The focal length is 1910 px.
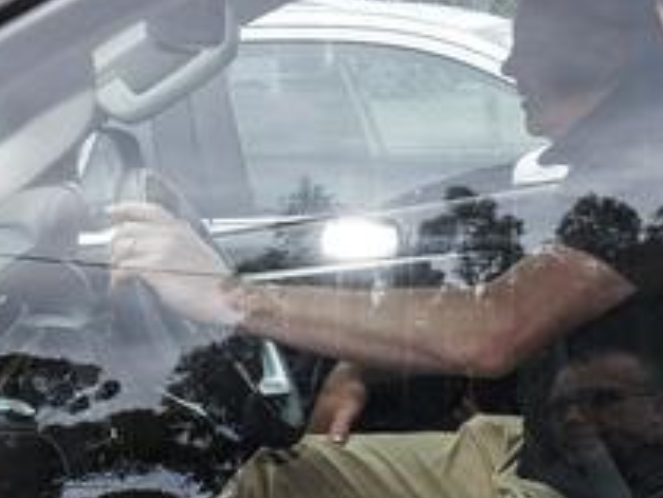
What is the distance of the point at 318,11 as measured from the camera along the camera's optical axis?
65.9 inches

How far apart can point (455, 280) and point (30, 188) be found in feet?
1.07

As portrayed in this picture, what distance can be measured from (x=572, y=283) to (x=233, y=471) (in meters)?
0.29

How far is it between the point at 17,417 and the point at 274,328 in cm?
21

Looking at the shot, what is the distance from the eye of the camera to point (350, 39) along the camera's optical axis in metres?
2.09

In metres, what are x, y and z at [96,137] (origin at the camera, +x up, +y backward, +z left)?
(0.08, -1.42, 0.17)

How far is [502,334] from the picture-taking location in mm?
1457

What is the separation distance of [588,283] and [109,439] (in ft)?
1.21

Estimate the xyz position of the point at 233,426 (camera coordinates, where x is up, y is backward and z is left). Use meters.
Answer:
(-0.13, -1.43, 0.07)

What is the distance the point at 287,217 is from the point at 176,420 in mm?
218

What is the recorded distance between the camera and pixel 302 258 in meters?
1.46

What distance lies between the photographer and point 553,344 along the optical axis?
1.47 m

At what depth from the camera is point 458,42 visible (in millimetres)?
2170

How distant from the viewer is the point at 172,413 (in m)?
1.39

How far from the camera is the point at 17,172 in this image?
1351 millimetres

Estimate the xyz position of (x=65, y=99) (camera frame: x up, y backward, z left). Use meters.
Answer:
(0.10, -1.32, 0.18)

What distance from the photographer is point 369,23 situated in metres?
2.05

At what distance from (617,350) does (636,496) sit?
115mm
